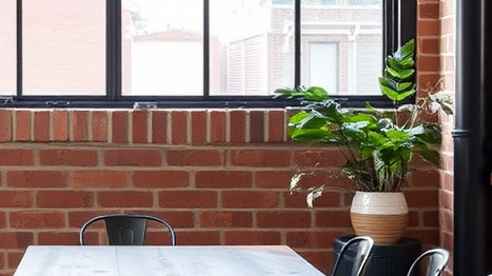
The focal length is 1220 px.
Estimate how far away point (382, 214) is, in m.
5.281
